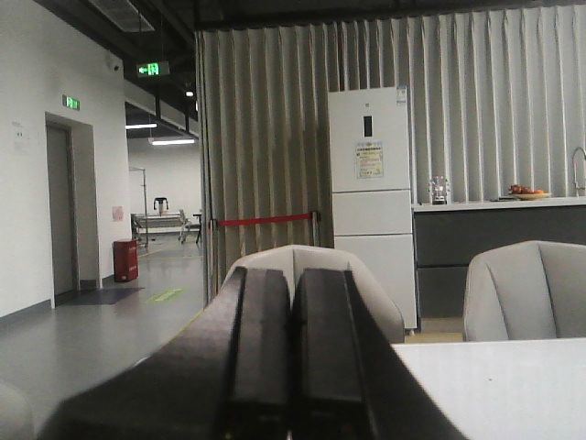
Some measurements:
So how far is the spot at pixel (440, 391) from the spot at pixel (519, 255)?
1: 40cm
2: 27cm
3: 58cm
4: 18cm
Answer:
3
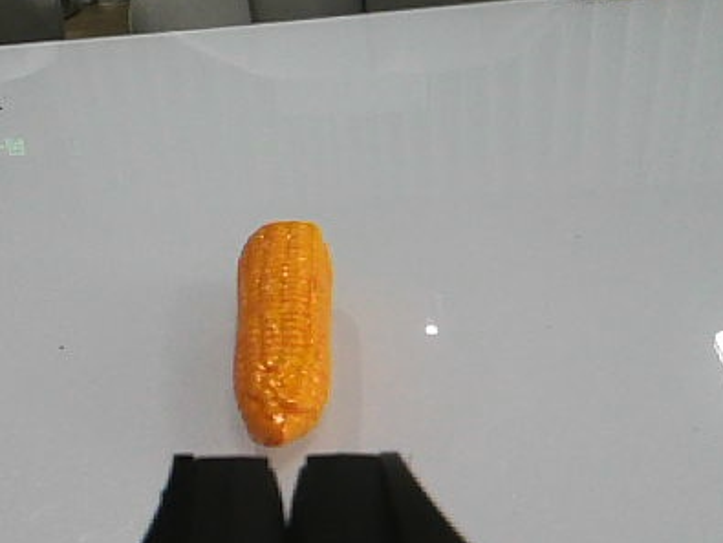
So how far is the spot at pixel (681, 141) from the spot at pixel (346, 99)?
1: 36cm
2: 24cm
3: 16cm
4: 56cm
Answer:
2
